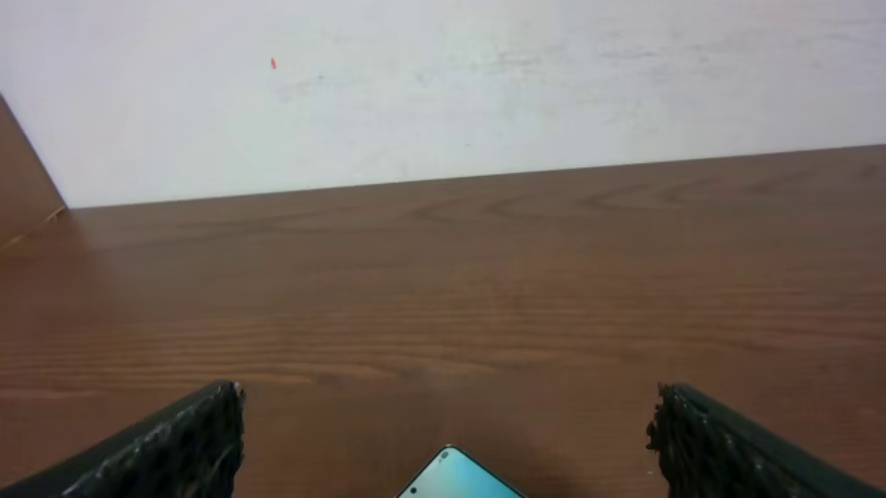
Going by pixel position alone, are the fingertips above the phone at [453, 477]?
yes
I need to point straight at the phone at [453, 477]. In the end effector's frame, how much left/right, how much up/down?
right by 4 mm, down by 149 mm
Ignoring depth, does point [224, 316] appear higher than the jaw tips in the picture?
yes
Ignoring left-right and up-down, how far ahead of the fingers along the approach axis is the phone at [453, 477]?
about 95 mm
